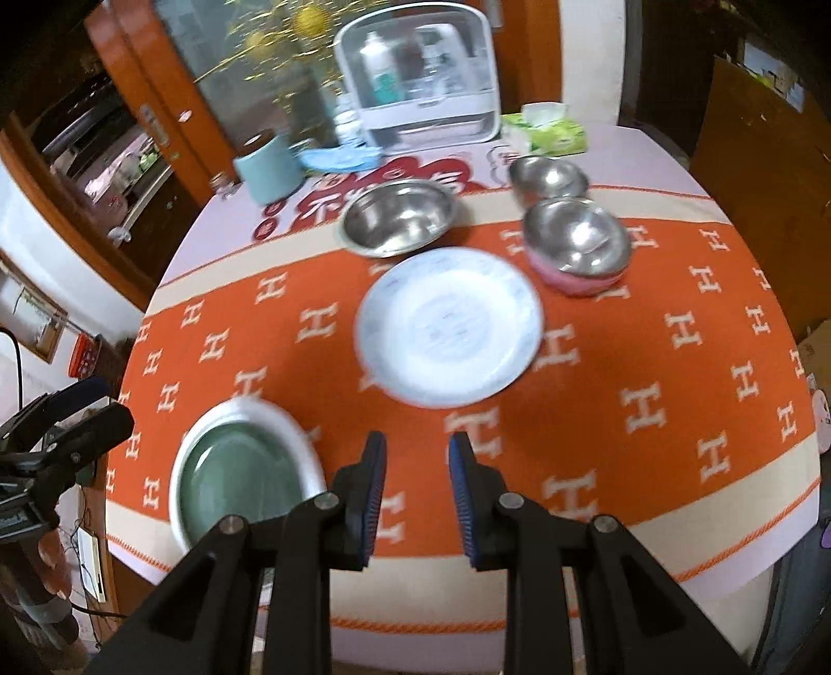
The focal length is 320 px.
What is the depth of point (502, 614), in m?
0.195
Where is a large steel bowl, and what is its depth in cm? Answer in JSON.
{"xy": [398, 218], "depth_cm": 40.2}
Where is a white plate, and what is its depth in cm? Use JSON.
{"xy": [450, 325], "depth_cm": 32.0}
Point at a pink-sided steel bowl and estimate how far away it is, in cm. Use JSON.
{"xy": [577, 244], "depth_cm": 30.1}
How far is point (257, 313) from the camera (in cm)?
39.3
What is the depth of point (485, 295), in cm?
32.4
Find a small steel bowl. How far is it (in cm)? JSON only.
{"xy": [548, 177], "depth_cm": 35.4}
